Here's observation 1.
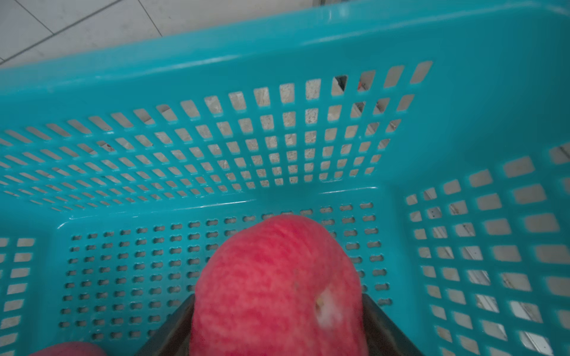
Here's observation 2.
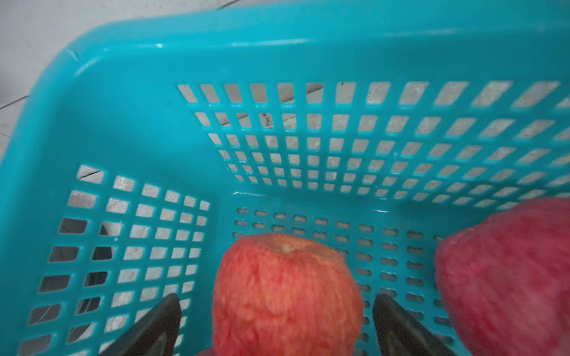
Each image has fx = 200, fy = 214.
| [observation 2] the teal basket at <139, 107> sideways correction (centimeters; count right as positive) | -6 |
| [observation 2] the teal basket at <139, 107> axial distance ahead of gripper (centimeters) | 3 |
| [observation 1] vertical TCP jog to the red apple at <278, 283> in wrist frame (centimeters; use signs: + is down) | -3 |
